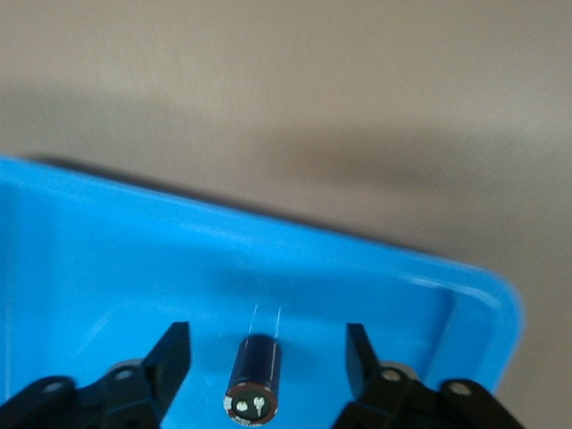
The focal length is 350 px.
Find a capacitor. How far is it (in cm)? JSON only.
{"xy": [256, 379], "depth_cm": 19.4}
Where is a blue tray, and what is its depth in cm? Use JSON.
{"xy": [106, 267], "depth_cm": 22.5}
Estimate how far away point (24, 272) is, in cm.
22.7
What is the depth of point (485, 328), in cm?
19.8
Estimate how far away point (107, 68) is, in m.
0.197
